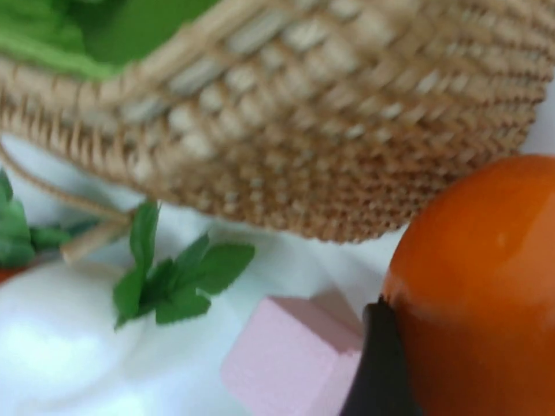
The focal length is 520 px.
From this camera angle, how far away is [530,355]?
0.318ft

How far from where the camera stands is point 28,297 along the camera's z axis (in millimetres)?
212

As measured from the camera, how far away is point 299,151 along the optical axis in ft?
0.345

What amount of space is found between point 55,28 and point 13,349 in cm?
16.9

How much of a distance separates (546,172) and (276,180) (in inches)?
2.30

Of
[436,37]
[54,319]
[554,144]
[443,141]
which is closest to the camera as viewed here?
[436,37]

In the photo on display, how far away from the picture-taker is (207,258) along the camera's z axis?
0.212 metres

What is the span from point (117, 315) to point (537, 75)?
0.551ft

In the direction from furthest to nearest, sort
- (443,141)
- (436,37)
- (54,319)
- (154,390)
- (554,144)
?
(154,390)
(54,319)
(554,144)
(443,141)
(436,37)

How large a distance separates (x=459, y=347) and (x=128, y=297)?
0.135 meters

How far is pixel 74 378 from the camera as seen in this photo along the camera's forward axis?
0.204 meters

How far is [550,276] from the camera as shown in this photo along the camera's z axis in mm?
98

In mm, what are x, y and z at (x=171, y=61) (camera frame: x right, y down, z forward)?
(-16, -23, 84)

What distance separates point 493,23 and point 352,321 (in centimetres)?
11.1

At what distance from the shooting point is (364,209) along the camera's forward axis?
15.1cm

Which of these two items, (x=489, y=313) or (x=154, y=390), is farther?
(x=154, y=390)

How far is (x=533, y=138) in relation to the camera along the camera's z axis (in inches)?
6.82

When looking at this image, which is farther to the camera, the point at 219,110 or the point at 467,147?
the point at 467,147

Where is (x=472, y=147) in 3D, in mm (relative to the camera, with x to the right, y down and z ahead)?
(51, -16, 137)

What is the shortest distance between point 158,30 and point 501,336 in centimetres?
22.7

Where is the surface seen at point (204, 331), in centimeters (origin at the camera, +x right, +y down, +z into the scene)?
(-3.1, 5.3, 22.4)

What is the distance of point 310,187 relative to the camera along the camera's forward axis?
12.5cm
